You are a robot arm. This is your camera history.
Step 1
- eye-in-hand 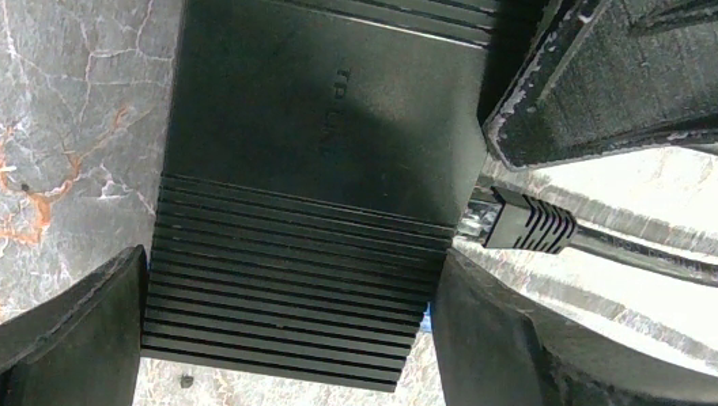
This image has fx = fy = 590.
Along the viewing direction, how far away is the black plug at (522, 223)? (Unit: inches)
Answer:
Approx. 5.8 inches
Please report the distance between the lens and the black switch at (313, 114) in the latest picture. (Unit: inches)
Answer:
Approx. 4.5 inches
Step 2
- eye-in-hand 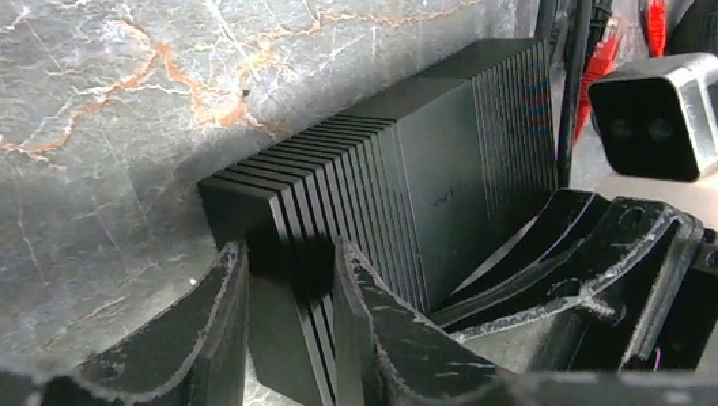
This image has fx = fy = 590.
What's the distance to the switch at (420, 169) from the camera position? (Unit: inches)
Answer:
Approx. 7.0 inches
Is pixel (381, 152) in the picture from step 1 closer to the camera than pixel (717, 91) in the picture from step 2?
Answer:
Yes
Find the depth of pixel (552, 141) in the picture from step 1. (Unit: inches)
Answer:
Approx. 4.4 inches
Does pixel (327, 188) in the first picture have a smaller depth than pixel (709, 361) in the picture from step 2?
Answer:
Yes
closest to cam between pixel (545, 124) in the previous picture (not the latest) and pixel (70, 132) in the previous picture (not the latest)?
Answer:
Pixel (545, 124) in the previous picture (not the latest)
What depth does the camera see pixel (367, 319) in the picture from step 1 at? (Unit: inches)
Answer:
Approx. 5.5 inches
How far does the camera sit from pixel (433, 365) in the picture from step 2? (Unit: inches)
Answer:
Approx. 3.1 inches
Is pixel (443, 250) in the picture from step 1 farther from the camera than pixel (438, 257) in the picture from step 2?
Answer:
No
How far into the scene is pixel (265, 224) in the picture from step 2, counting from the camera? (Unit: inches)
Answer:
Approx. 5.4 inches
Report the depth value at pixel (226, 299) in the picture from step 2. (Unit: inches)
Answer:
Approx. 4.1 inches
